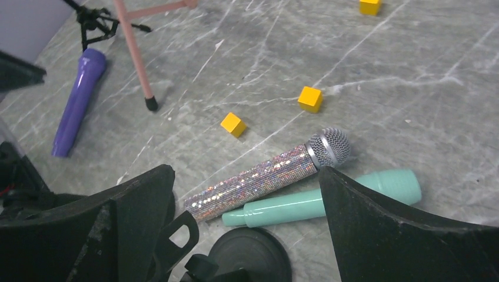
Input: Approach-axis distance from fingertips to the mint-teal microphone, please. Answer in a sentence.
Output: In the gripper's forward direction, the gap from the tips to the mint-teal microphone measures 0.053 m.
Input: does the tool need to go right to center on the mint-teal microphone
Return a boolean.
Output: true
